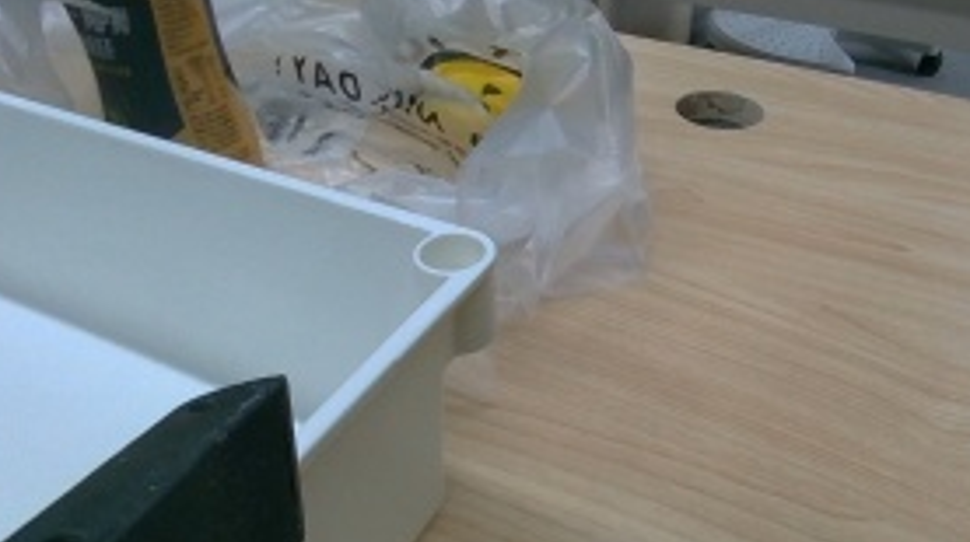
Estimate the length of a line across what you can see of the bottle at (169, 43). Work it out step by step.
True span ≈ 5.0 cm
Opposite edges: (92, 67), (216, 29)
Span in pixels = √((216 - 92)² + (67 - 29)²) = 130 px
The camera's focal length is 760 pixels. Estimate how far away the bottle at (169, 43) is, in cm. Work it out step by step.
Distance from the camera = focal length × true span / span in pixels = 760 × 5.0 / 130 = 29.2 cm
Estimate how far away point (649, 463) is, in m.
0.237
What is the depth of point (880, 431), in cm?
24.9
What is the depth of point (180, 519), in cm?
6.8
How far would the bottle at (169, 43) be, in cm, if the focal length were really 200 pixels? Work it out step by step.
Distance from the camera = focal length × true span / span in pixels = 200 × 5.0 / 130 = 7.7 cm
